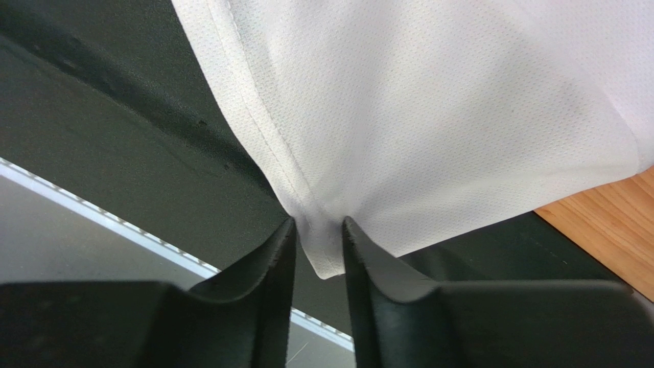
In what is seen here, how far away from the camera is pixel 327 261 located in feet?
0.508

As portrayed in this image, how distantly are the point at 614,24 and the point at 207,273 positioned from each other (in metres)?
0.202

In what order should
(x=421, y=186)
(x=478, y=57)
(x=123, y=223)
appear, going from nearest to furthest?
(x=478, y=57)
(x=421, y=186)
(x=123, y=223)

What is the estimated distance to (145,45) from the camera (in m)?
0.122

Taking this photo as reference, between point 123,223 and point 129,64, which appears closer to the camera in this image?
point 129,64

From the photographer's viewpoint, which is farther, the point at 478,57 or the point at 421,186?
the point at 421,186

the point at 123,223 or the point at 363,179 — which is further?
the point at 123,223

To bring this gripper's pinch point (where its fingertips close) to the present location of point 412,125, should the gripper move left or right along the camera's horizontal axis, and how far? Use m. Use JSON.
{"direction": "right", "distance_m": 0.036}

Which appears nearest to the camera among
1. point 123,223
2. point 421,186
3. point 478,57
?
point 478,57

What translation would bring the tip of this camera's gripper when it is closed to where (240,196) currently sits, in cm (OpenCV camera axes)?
(-3.7, -1.1, 0.3)

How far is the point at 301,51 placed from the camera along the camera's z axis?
0.391 feet

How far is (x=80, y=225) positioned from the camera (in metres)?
0.166

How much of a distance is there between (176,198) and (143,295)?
0.430ft

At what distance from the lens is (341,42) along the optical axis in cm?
11.7

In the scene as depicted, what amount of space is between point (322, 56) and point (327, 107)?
1.8cm

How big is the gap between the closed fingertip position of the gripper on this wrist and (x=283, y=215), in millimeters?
19

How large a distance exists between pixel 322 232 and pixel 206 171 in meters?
0.058

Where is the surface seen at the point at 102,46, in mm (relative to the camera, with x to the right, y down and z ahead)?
(-83, -52, 123)

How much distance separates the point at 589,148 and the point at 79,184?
222 mm

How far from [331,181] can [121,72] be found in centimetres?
9.3

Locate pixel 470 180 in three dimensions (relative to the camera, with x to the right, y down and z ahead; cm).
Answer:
(6.3, -0.1, 13.9)

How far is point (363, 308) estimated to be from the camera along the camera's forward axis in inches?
2.97

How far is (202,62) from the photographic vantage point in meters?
0.123

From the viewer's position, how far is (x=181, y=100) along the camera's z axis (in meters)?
0.132

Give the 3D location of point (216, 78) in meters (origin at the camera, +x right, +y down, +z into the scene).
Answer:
(-0.040, -0.040, 0.125)

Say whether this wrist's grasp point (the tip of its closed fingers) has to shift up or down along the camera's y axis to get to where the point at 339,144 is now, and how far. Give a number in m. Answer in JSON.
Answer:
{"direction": "up", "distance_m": 0.033}

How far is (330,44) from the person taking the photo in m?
0.118
